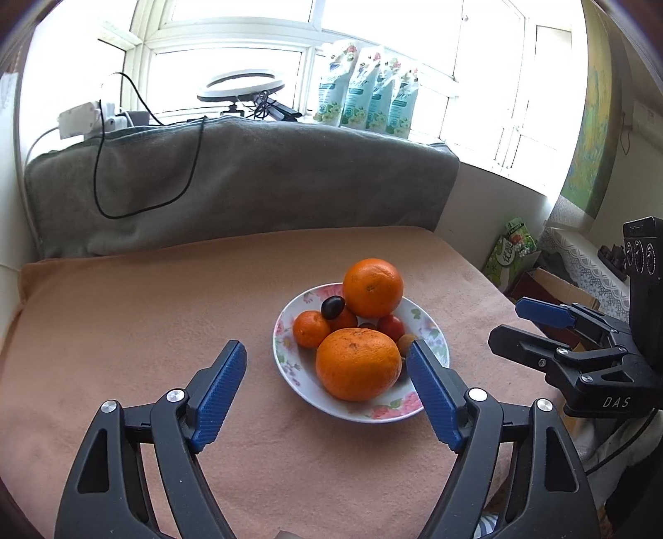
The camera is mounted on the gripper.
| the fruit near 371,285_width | 0.061m |
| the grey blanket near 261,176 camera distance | 0.334m |
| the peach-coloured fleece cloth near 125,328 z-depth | 0.228m |
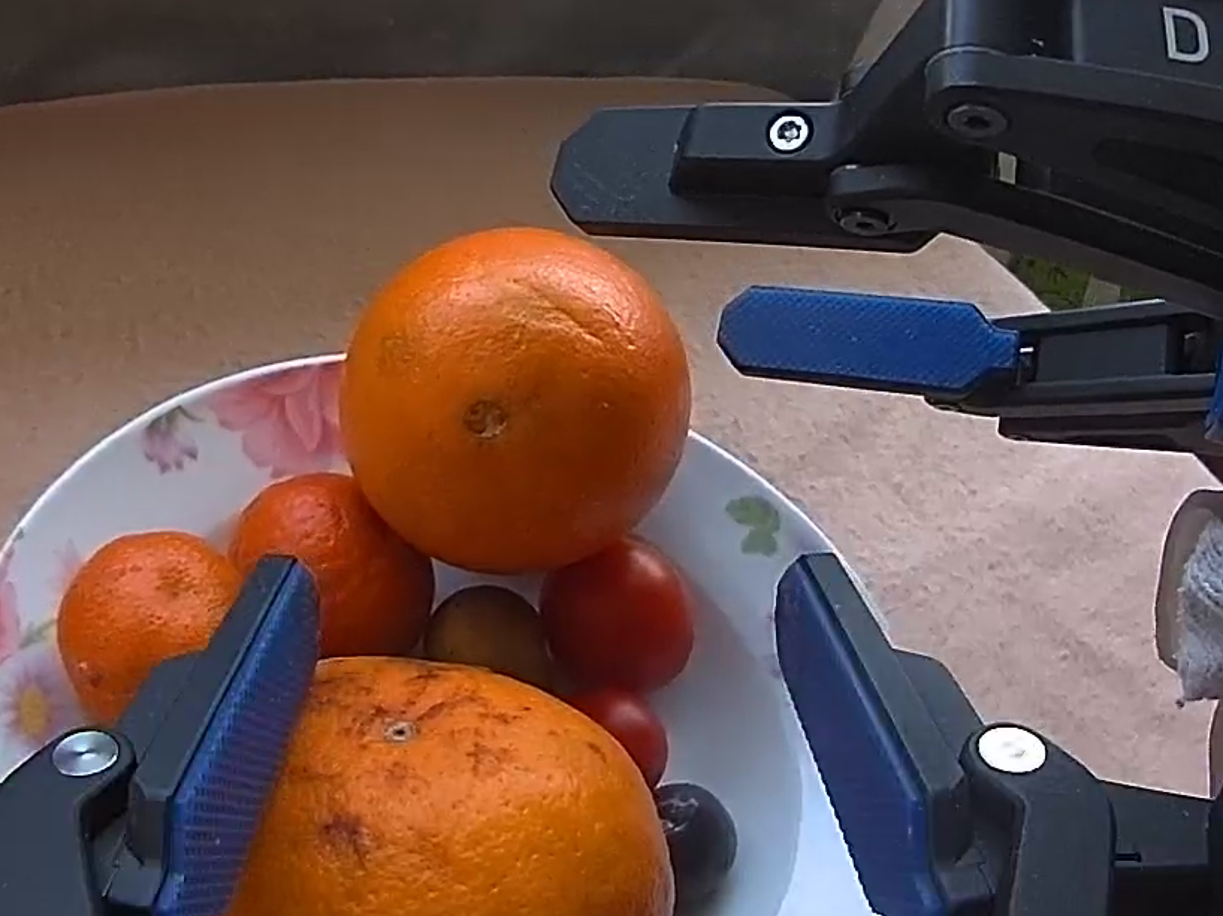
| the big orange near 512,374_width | 0.060m |
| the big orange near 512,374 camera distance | 0.141m |
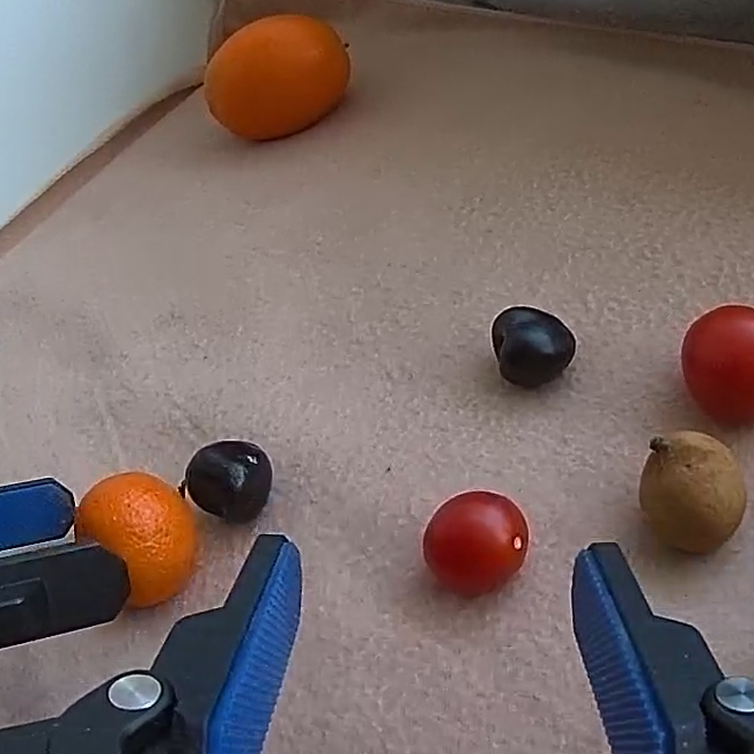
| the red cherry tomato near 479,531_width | 0.026m |
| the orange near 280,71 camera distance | 0.324m |
